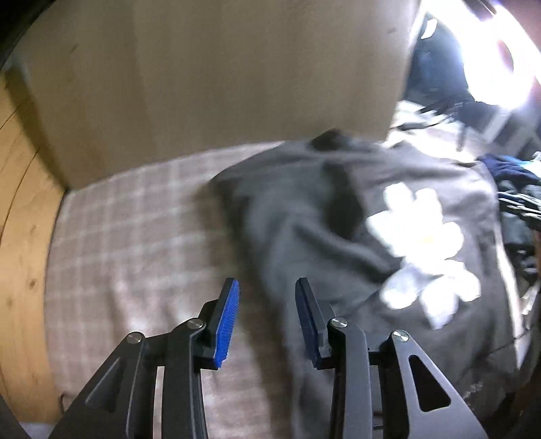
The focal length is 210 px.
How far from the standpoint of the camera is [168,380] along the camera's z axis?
0.044 meters

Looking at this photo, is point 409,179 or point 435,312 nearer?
point 435,312

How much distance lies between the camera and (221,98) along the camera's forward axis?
0.643ft

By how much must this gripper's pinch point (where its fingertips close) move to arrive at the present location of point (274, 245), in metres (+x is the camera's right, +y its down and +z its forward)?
(0.006, -0.017, 0.068)

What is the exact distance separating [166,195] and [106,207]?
0.092 meters

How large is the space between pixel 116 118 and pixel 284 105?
0.203 metres

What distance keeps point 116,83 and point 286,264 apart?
265mm

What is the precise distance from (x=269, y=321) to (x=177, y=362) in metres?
0.125

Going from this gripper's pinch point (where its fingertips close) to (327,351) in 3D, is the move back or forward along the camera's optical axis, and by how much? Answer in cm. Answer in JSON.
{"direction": "back", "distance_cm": 6.5}

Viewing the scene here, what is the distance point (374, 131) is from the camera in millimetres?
278

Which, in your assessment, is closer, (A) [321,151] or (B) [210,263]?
(B) [210,263]

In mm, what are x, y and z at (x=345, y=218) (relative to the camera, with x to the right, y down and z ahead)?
(85, -9, 219)

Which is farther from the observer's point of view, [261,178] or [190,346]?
[261,178]

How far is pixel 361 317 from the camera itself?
0.170m

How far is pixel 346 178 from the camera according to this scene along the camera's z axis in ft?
0.801

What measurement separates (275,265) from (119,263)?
16.5 cm

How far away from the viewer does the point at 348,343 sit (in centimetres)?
6.1

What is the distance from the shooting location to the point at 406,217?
0.751 ft

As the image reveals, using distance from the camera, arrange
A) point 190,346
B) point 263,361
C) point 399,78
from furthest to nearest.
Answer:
point 399,78
point 263,361
point 190,346

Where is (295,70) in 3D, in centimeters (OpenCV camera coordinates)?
(3.1, -17.8, 18.6)

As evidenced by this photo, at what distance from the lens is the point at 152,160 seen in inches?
8.97

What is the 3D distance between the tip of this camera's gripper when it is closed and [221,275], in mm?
70

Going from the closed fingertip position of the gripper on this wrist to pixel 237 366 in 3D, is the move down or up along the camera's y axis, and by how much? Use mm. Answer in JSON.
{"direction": "down", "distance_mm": 85}

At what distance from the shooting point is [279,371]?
147 millimetres

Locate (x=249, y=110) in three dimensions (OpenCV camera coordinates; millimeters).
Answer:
(-22, -136, 216)

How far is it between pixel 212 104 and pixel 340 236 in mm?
202

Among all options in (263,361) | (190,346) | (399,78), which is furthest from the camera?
(399,78)
